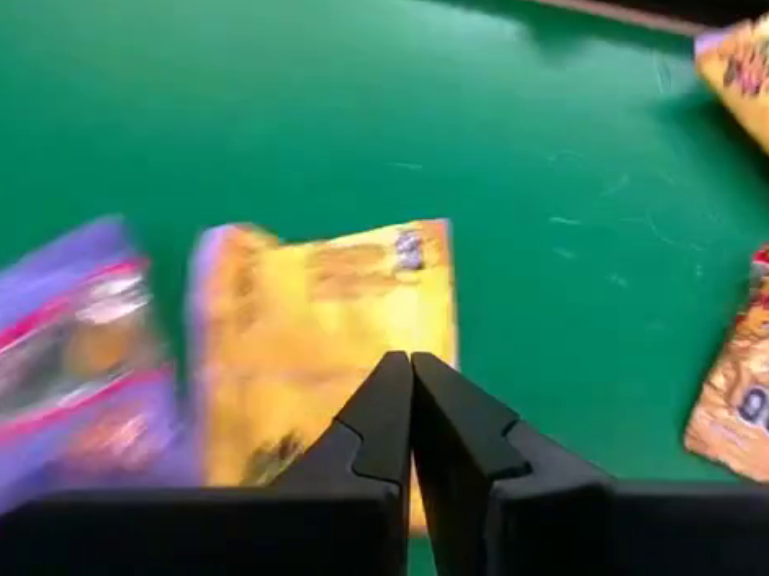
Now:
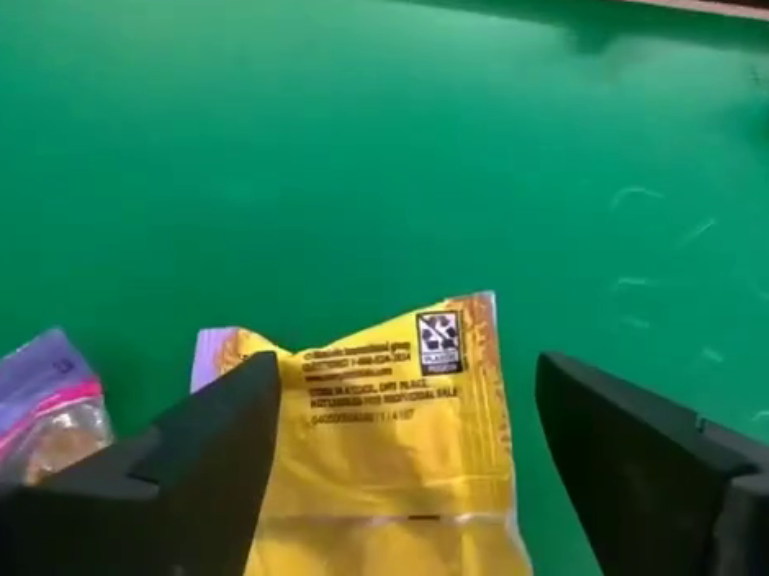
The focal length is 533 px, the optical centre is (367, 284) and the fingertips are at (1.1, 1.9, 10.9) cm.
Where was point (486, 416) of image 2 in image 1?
[438, 303]
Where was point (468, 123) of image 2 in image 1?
[442, 94]
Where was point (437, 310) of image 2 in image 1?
[406, 227]
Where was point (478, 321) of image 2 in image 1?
[436, 237]
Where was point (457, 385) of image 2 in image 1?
[418, 278]
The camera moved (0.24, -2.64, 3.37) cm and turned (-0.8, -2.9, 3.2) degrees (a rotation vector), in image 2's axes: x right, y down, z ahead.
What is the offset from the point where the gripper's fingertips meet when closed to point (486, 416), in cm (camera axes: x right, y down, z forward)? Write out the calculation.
In image 1: (438, 303)
Lens distortion: small
With the camera's turn undone = (438, 303) rotated by (0.8, 2.9, -3.2) degrees = (466, 291)
Shift in y = 291 - 416 = -125 px
Pixels from centre = 291 - 284 = 7 px
Depth = (focal length * move down - pixels from centre * move ahead) / shift = (533 * (-2.64) - 7 * 3.37) / (-125) = (-1407.12 - 23.59) / (-125) = -1430.71 / (-125) = 11.4 cm
Right of the camera = (x - centre x) * depth / focal length = (486 - 367) * 11.4 / 533 = 2.5 cm
Down from the camera = (y - centre y) * depth / focal length = (416 - 284) * 11.4 / 533 = 2.8 cm
Offset = (right, down, depth) - fingertips = (2.5, 2.8, 11.4) - (1.1, 1.9, 10.9) = (1.4, 0.9, 0.5) cm
Between the fingers? maybe
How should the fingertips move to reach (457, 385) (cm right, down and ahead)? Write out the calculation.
In image 1: (418, 278)
Lens distortion: small
With the camera's turn undone = (418, 278) rotated by (0.8, 2.9, -3.2) degrees = (445, 267)
Shift in y = 267 - 385 = -118 px
Pixels from centre = 267 - 284 = -17 px
Depth = (focal length * move down - pixels from centre * move ahead) / shift = (533 * (-2.64) - (-17) * 3.37) / (-118) = (-1407.12 - (-57.29)) / (-118) = -1349.83 / (-118) = 11.4 cm
Right of the camera = (x - centre x) * depth / focal length = (457 - 367) * 11.4 / 533 = 1.9 cm
Down from the camera = (y - centre y) * depth / focal length = (385 - 284) * 11.4 / 533 = 2.2 cm
Offset = (right, down, depth) - fingertips = (1.9, 2.2, 11.4) - (1.1, 1.9, 10.9) = (0.8, 0.3, 0.5) cm
Between the fingers? yes
